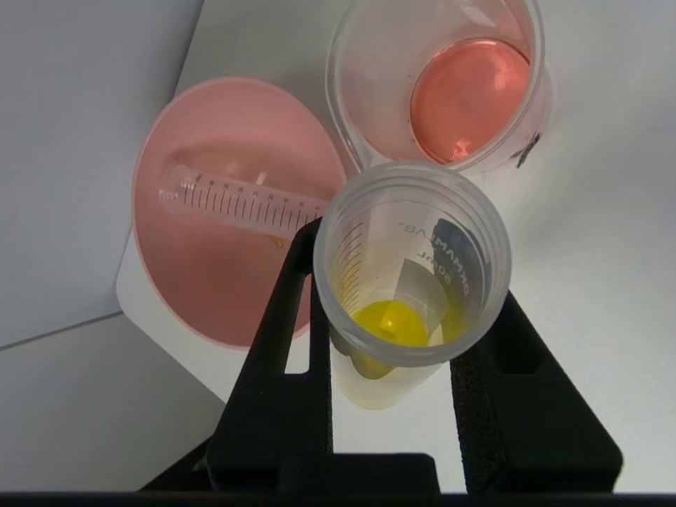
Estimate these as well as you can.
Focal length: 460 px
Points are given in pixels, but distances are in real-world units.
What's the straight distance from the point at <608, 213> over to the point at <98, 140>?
326 mm
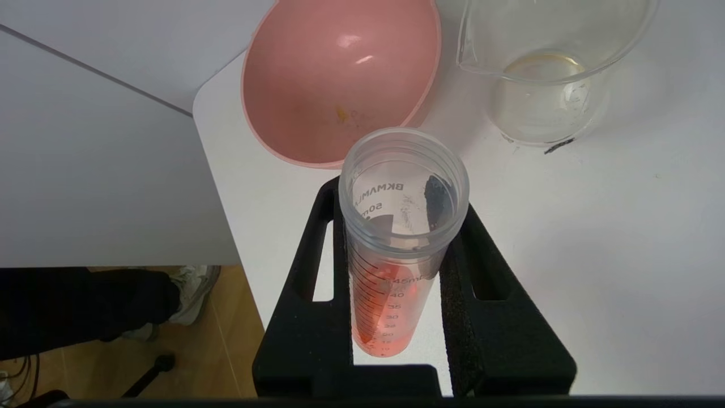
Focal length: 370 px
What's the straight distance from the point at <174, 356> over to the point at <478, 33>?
1482 mm
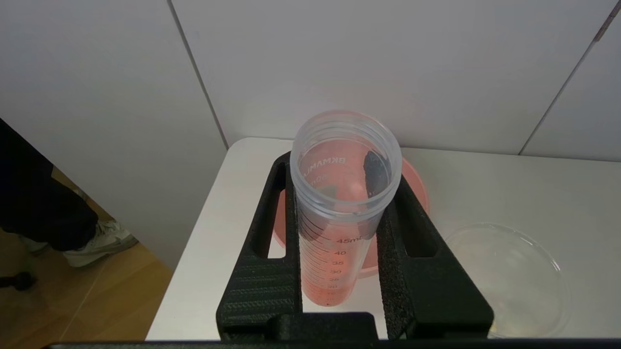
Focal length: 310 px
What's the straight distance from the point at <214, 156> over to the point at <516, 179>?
426 mm
